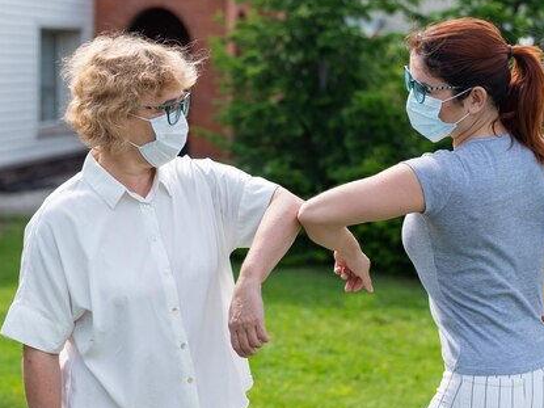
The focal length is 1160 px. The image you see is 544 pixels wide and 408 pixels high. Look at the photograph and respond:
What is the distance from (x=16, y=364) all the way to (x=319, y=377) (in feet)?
6.41

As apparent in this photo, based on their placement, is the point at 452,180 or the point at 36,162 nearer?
the point at 452,180

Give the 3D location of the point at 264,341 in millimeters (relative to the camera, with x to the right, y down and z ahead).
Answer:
(-20, 350, 2947)

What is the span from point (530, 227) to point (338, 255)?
22.8 inches

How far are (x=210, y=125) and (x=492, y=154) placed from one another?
16736mm

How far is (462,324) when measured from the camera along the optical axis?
288cm

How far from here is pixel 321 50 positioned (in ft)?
40.6

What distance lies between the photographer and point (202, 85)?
19566 millimetres

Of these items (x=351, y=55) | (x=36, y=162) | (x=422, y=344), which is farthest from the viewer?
(x=36, y=162)

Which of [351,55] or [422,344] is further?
[351,55]

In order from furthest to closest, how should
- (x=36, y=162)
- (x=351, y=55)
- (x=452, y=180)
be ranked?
1. (x=36, y=162)
2. (x=351, y=55)
3. (x=452, y=180)

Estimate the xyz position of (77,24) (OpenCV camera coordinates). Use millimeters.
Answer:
(-3316, -3070, 19836)

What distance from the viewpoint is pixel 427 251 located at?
2890 mm

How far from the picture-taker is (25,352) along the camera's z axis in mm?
2995

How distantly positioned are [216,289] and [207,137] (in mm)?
9484

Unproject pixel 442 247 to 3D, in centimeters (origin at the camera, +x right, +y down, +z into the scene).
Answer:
(42, 11, 286)

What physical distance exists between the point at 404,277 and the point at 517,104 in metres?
8.79

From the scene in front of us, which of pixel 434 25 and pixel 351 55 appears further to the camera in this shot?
pixel 351 55

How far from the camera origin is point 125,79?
297cm

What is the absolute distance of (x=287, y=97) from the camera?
40.9ft

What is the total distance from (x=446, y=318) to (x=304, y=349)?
5174mm

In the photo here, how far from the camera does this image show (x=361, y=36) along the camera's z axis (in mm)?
12273

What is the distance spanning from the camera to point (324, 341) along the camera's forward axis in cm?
833
